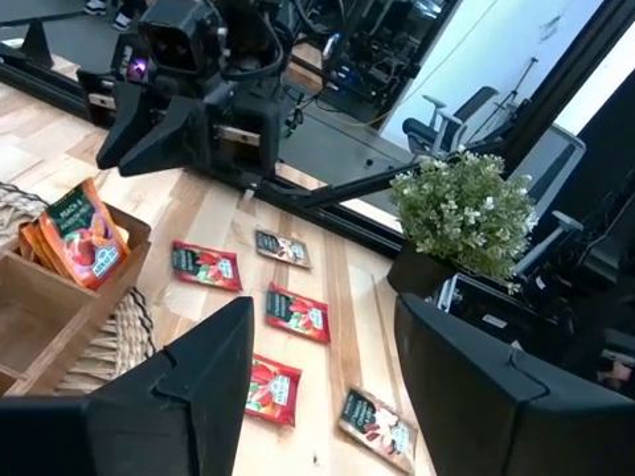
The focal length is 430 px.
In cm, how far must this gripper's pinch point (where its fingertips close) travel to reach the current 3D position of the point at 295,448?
26.9

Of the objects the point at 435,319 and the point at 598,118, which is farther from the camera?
the point at 598,118

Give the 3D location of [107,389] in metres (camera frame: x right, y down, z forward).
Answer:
(-0.031, 0.022, 0.061)

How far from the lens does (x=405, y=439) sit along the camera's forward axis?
15.66 inches

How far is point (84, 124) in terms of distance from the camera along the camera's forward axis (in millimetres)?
580

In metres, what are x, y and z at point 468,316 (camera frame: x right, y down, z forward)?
(0.264, 0.138, 0.768)

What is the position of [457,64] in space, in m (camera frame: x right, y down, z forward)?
(1.317, -1.652, 4.170)

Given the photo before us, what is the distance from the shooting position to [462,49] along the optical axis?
413.2 cm

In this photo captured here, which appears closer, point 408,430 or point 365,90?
point 408,430

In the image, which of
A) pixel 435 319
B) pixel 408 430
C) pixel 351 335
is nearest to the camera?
pixel 435 319

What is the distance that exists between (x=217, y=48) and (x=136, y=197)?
0.782ft

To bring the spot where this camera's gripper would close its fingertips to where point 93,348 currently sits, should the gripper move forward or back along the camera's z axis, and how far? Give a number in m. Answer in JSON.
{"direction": "forward", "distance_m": 0.200}

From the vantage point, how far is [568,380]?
0.066 meters

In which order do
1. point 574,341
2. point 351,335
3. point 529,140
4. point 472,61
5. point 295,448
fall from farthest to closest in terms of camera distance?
point 472,61
point 574,341
point 529,140
point 351,335
point 295,448

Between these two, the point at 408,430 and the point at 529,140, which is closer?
the point at 408,430

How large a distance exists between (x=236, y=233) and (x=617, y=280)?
608 mm

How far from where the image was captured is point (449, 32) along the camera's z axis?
4.116 m

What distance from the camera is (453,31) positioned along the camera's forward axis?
410.8 cm

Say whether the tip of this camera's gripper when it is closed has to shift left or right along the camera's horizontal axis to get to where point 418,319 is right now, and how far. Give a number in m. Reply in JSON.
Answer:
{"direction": "right", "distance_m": 0.019}

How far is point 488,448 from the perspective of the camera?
68 mm

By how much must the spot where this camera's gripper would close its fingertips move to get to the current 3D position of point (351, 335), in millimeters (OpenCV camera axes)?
(35, 91, 382)

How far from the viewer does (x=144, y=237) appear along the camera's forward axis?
0.347 m

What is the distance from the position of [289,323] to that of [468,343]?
0.382 metres

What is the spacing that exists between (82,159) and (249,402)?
14.56 inches

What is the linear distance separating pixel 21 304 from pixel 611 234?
0.801 meters

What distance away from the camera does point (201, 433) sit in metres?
0.064

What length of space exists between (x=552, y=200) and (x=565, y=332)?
164.2cm
